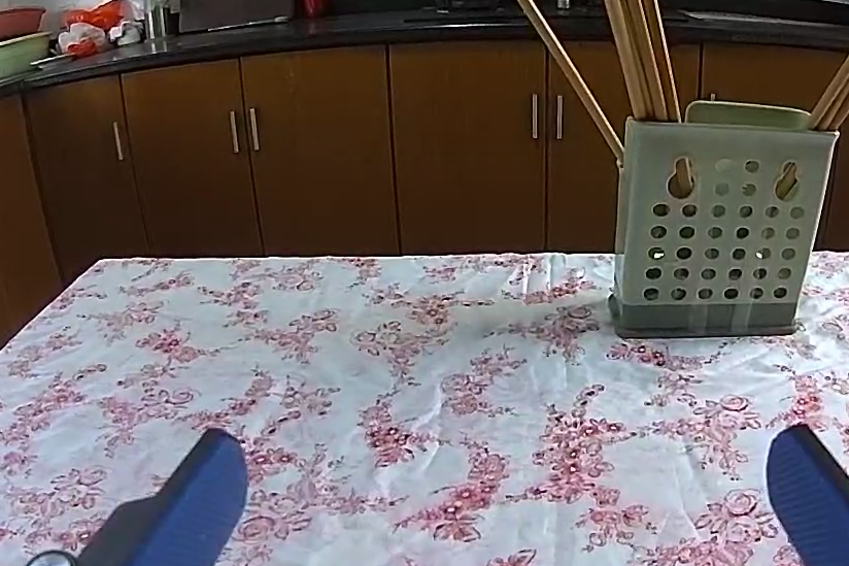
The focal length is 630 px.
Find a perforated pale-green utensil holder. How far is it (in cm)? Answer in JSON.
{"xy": [716, 260], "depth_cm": 39.0}
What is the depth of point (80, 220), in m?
1.603
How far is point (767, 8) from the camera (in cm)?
193.0
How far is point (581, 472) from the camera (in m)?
0.297
